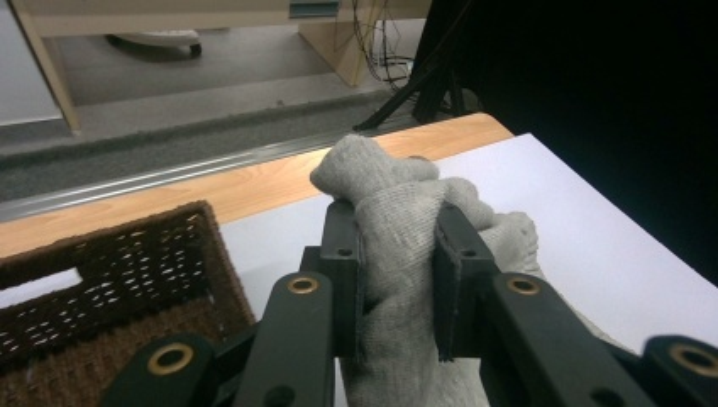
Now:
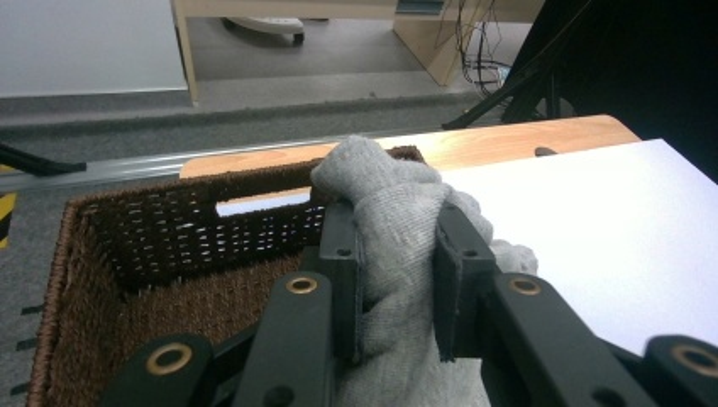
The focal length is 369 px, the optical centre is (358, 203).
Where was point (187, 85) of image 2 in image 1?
[61, 113]
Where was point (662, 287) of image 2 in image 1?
hidden
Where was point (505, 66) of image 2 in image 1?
[410, 61]
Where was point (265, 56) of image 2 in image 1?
[158, 72]
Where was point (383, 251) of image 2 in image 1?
moved
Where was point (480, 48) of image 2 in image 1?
[383, 46]
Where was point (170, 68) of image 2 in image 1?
[34, 96]
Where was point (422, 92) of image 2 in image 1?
[332, 95]
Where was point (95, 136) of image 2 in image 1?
out of view
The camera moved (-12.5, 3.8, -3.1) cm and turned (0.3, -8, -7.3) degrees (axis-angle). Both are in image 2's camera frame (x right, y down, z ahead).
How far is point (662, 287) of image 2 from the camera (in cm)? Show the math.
Match in image 1: hidden, so can't triangulate
Estimated depth ≈ 43.9 cm
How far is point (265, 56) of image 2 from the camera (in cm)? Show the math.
Match in image 1: (158, 72)
Lens distortion: small
Corrected for the turn = (158, 72) rotated by (-0.3, 8, 7.3) degrees = (237, 62)
Shift in x = 237 - 265 = -28 px
Pixels from centre = 237 - 358 = -121 px
Depth = (focal length * move right - pixels from centre * move ahead) / shift = (369 * (-12.5) - (-121) * (-3.1)) / (-28) = (-4612.5 - 375.1) / (-28) = -4987.6 / (-28) = 178.1 cm
